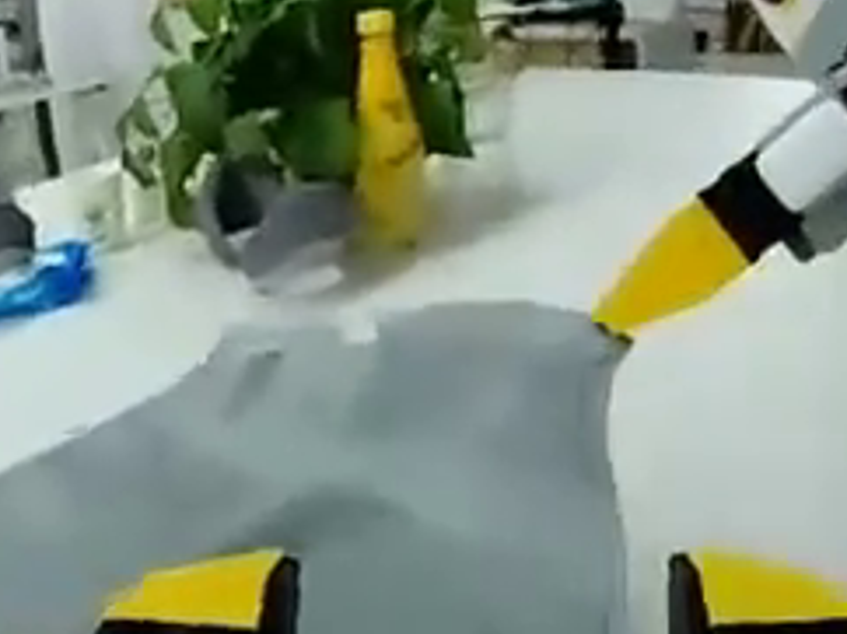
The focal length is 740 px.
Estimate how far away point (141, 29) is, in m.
2.863
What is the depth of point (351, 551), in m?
0.296
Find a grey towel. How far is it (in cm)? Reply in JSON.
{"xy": [362, 492], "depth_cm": 33.7}
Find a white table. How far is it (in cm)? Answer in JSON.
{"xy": [817, 387], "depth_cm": 40.1}
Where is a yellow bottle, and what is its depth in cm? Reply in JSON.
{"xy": [369, 124], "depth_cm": 61.0}
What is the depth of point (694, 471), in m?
0.341
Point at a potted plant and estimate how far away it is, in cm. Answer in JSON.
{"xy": [274, 71], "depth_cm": 60.8}
